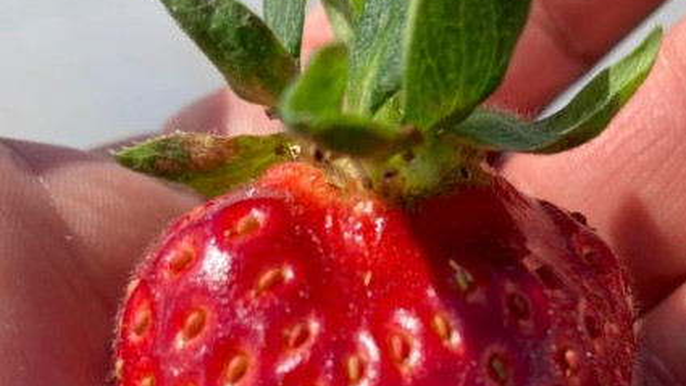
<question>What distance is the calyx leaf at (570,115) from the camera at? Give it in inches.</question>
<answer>~7.5 inches</answer>
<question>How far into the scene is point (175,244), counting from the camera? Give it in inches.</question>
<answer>~7.4 inches</answer>
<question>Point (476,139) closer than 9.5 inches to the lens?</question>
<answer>yes</answer>
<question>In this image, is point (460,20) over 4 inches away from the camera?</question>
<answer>yes</answer>
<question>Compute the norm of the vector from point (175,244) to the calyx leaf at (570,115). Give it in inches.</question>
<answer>~1.5 inches</answer>
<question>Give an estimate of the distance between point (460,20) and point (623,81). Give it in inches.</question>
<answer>~1.1 inches</answer>
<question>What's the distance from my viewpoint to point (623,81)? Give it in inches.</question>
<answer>~7.4 inches</answer>
